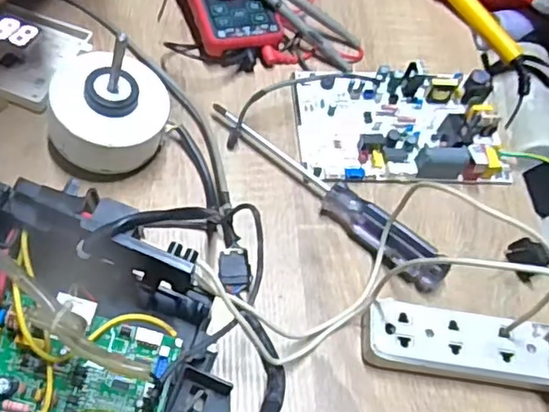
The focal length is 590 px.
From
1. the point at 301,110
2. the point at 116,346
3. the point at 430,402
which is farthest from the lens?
the point at 301,110

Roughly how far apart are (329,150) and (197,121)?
0.11 m

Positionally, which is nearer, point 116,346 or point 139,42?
point 116,346

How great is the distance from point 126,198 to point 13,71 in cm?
15.9

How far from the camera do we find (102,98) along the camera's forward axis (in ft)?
1.39

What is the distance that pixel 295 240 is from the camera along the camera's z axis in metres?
0.46

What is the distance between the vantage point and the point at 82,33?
0.52 m

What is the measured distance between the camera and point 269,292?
0.43 m

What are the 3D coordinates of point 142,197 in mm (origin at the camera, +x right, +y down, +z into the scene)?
(-104, -7, 458)

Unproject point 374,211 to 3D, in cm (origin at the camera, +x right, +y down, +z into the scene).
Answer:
(7.3, 0.4, 45.3)

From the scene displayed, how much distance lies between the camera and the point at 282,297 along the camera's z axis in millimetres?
434

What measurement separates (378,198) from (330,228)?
0.170 feet

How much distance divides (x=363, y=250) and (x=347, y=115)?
0.13 m

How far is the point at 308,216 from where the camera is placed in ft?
1.55

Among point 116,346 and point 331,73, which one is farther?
point 331,73

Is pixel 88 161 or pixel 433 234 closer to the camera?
pixel 88 161

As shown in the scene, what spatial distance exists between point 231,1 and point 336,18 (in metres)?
0.12

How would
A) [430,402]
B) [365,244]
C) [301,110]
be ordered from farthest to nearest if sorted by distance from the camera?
[301,110] → [365,244] → [430,402]

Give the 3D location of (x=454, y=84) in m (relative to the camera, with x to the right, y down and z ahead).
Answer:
(0.154, -0.105, 0.539)

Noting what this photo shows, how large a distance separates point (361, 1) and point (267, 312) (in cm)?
34.7

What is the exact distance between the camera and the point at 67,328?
286 millimetres

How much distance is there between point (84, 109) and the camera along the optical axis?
42.2 cm

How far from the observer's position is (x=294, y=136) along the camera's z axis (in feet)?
1.67
